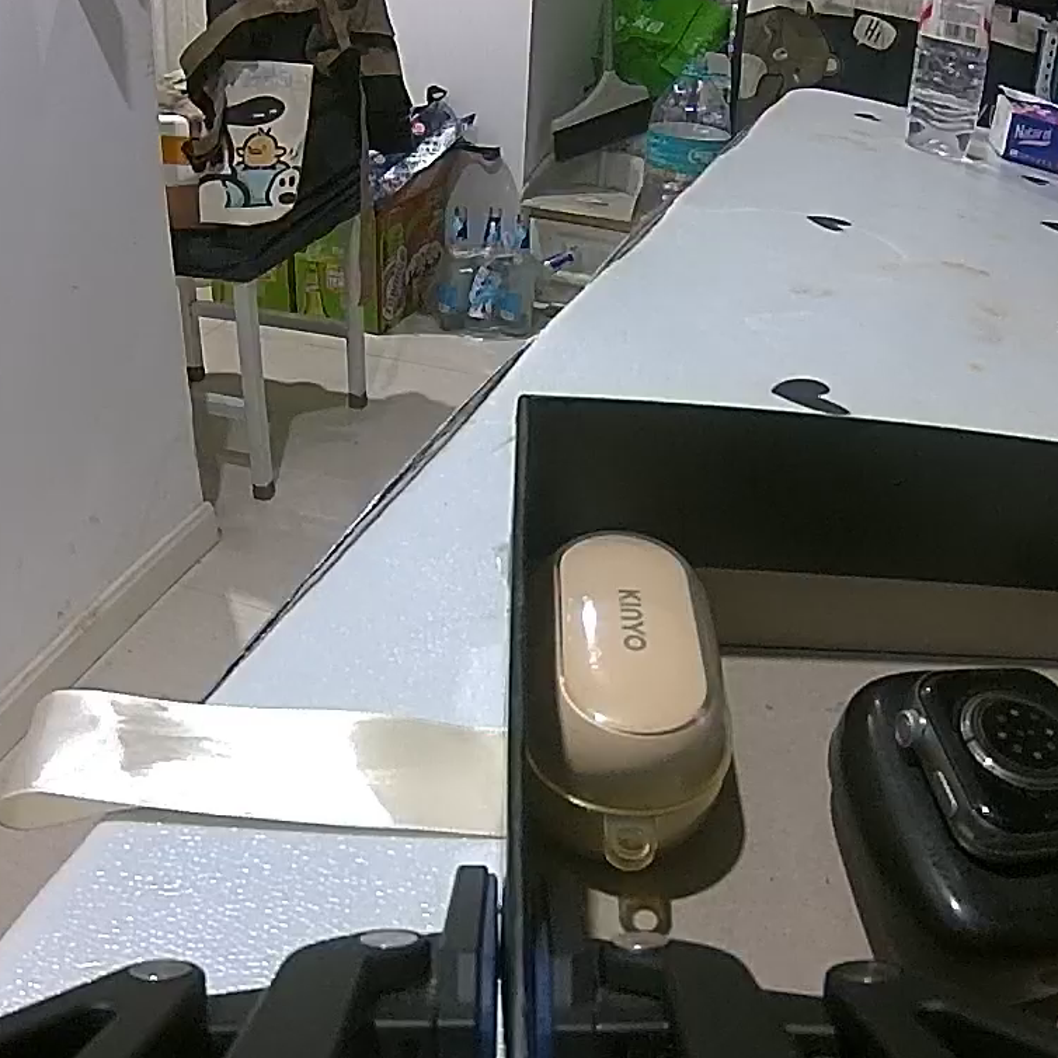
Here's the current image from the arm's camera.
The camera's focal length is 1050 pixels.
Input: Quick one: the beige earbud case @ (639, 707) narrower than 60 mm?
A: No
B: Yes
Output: B
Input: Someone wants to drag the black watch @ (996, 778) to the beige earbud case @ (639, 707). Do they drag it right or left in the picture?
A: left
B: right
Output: A
